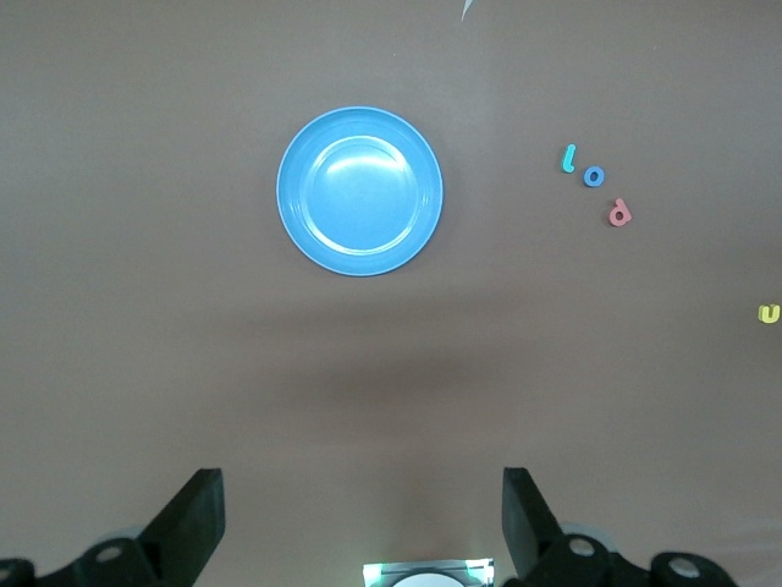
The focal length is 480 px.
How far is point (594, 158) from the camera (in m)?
0.59
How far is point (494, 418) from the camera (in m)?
0.66
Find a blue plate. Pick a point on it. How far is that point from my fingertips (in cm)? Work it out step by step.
Where the fingertips would meet: pixel (365, 478), depth ≈ 16.4 cm
Blue plate: pixel (359, 180), depth ≈ 58.0 cm
Ahead = object depth − fingertip depth = 58.0 − 16.4 = 41.6 cm
Right of the fingertips ≈ -3.3 cm
Down from the fingertips ≈ -20.7 cm
Total distance = √(ahead² + right² + down²) = √(41.6² + (-3.3)² + (-20.7)²) = 46.6 cm
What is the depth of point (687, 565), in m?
0.09
